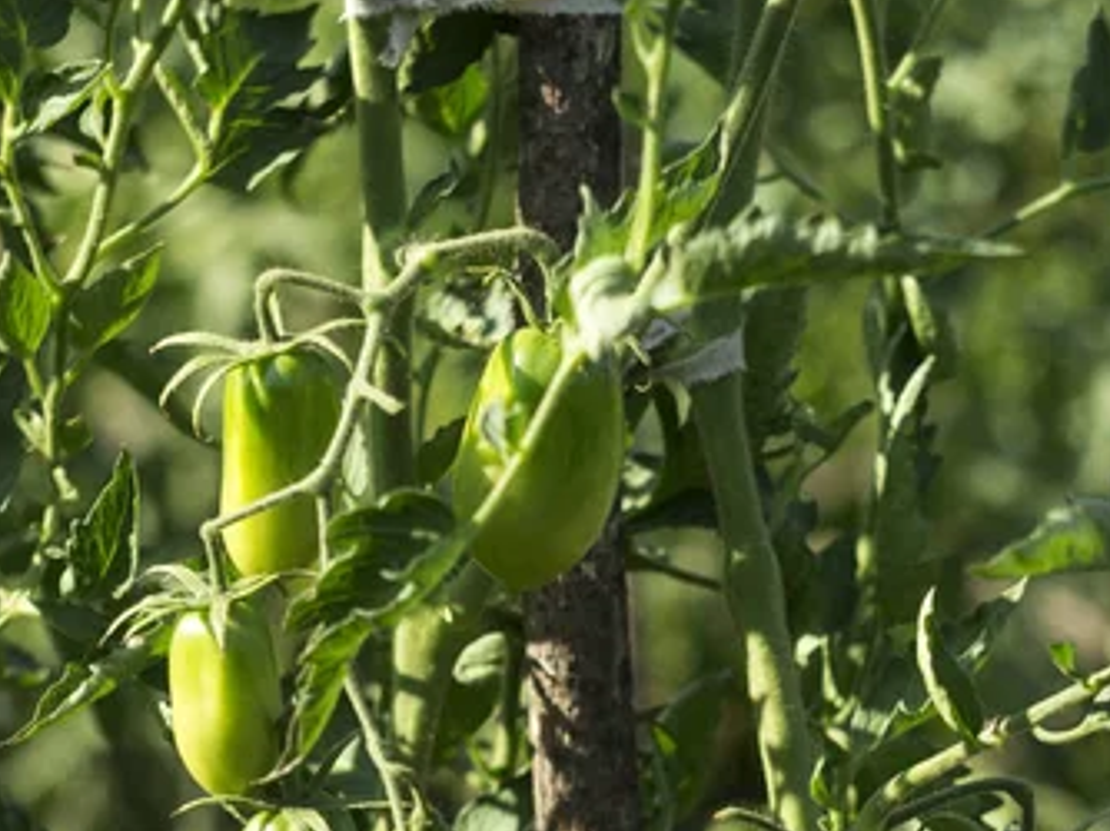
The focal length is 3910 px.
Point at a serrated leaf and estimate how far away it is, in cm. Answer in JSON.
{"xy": [789, 260], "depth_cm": 83.7}
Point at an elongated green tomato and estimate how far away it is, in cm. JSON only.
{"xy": [550, 470], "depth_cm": 90.5}
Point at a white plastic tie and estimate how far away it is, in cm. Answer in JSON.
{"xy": [470, 1], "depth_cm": 104.3}
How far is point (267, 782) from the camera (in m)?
0.978
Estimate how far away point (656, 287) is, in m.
0.862
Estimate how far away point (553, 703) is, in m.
1.123
